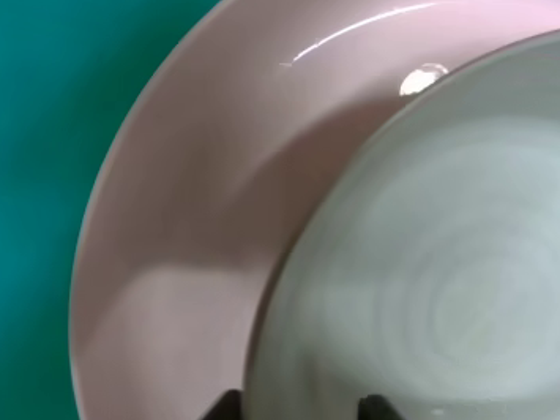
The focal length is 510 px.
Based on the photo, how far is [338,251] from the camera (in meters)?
0.113

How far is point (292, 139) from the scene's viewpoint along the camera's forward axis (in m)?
0.119

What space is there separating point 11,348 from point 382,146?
4.13 inches

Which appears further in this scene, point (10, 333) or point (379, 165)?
point (10, 333)

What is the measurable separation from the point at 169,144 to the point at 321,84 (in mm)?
36

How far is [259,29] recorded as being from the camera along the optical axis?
10.6 cm

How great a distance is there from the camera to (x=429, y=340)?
0.118 metres

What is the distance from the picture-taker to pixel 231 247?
12.2cm

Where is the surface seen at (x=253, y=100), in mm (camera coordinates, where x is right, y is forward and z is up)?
(-6, 115, 24)

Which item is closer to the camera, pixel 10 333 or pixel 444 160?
pixel 444 160

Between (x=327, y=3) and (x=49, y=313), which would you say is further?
(x=49, y=313)

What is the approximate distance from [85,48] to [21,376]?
0.084m

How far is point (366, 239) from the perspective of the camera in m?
0.113

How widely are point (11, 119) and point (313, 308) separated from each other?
83 millimetres

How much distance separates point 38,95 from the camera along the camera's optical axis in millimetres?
124

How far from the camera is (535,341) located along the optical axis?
11.8 cm

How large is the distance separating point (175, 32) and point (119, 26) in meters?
0.013

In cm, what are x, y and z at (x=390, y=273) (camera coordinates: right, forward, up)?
(2.5, 11.5, -1.4)

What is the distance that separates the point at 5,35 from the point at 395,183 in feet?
0.310

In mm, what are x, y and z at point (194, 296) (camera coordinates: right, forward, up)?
(-20, 124, -21)

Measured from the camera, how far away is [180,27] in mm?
123
